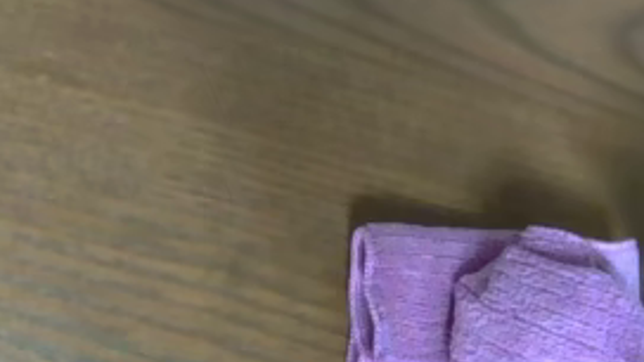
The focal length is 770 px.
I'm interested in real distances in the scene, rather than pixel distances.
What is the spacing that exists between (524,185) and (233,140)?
15.8cm

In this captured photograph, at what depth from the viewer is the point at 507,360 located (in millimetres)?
339

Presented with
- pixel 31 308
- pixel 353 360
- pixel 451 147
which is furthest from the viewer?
pixel 451 147

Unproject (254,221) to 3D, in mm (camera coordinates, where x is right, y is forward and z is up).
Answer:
(-33, 372, -19)

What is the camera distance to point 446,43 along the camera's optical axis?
42.1cm

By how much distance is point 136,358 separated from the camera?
0.345 m

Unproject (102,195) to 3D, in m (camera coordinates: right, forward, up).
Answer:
(-0.103, 0.355, -0.007)

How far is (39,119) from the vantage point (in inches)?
13.91

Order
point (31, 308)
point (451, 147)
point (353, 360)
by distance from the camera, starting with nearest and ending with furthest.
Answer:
point (31, 308) → point (353, 360) → point (451, 147)

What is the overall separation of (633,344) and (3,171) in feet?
0.944

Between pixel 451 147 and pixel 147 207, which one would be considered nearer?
pixel 147 207

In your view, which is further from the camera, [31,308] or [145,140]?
[145,140]

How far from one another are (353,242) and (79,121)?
14.3 centimetres

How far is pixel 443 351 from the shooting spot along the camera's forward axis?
0.358 meters

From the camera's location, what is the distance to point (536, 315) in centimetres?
33.7

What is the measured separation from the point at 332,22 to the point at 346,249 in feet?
0.393

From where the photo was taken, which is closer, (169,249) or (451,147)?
(169,249)

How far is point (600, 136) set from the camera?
1.432 ft

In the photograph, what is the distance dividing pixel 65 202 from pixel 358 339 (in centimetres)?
15.1

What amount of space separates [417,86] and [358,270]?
10.8 cm

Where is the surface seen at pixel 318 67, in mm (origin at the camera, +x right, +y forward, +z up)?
(-2, 397, 59)

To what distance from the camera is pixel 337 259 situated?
380 mm

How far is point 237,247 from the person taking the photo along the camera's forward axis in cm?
36.7
